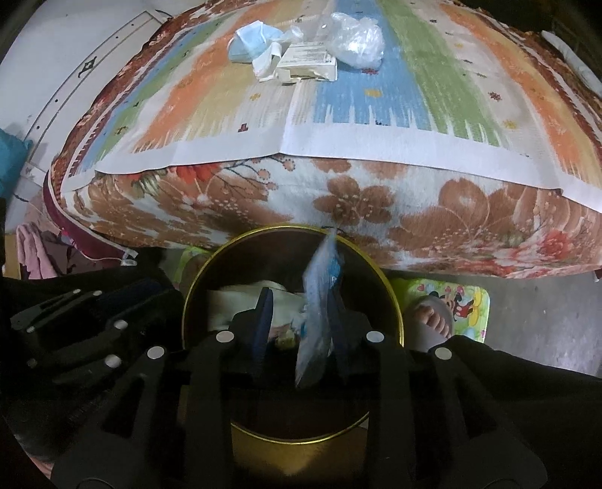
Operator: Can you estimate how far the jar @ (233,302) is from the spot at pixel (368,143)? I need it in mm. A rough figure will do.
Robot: Not found
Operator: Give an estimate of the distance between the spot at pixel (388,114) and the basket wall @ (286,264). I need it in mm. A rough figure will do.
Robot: Not visible
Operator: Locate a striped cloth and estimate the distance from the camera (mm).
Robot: (233,102), 263 mm
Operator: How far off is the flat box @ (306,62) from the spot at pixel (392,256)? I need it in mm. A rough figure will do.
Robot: 320 mm
